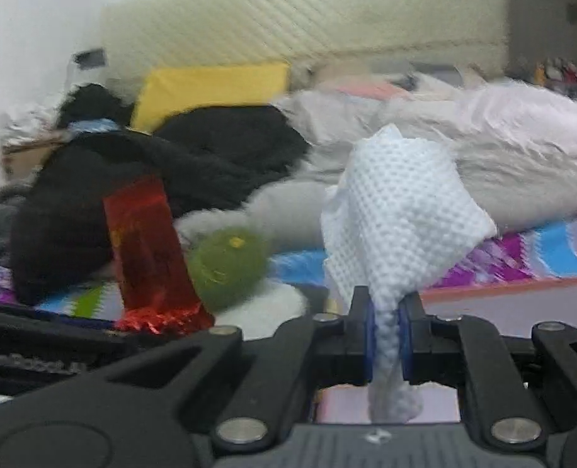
> I need to know if pixel <91, 4> is closer than 400cm to the camera.
Yes.
> I need to know if pixel <223, 204> is closer than 41cm to the camera.
No.
> I need to know if pixel <356, 51> is closer than 75cm to the camera.
No.
> I need to know if pixel <38, 378> is closer than 5.6cm to the camera.
No.
> I need to know if pixel <214, 95> is closer than 81cm to the camera.
No.
